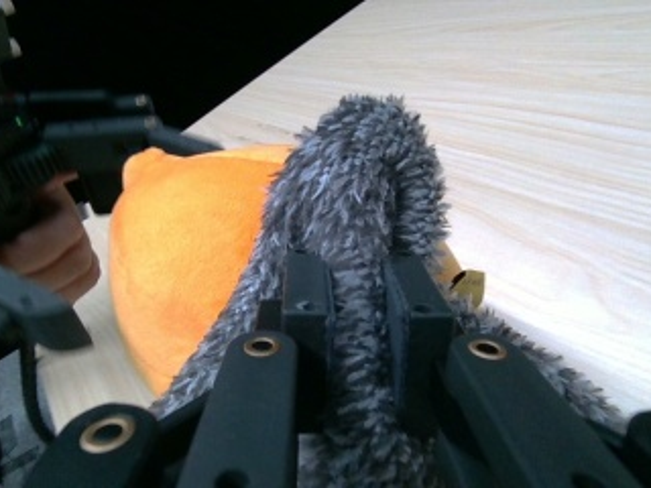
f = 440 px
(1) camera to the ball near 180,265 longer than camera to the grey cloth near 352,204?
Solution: yes
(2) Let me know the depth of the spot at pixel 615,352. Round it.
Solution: 18cm
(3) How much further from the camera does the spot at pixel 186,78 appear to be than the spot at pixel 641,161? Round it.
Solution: 39cm
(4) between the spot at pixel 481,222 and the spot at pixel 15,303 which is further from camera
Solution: the spot at pixel 481,222
